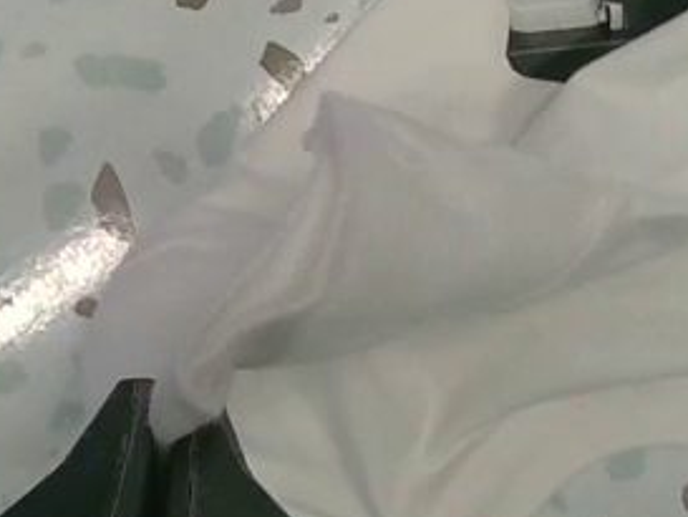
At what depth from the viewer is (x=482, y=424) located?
334mm

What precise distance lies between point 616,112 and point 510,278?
0.064 meters

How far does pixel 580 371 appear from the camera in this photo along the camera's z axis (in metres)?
0.333

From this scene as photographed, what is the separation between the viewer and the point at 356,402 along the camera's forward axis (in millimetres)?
326

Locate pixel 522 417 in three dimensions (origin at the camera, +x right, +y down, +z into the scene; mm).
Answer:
(58, 52, 336)

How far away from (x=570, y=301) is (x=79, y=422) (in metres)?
0.169

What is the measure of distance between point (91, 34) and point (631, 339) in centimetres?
20.5

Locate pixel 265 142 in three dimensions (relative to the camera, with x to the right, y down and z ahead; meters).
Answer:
(-0.027, -0.039, 0.329)

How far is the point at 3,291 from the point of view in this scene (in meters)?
0.326

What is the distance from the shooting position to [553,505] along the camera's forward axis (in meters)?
0.346

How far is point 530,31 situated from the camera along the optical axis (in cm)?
33.6

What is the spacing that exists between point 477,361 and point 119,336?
0.389 ft

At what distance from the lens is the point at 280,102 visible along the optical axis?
1.089 ft

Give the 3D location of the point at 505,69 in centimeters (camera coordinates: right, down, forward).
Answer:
(5.3, -6.3, 33.6)

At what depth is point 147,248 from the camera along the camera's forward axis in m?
0.328

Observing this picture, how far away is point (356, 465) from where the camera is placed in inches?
12.95

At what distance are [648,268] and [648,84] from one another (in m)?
0.059

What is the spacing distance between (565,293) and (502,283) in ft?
0.093
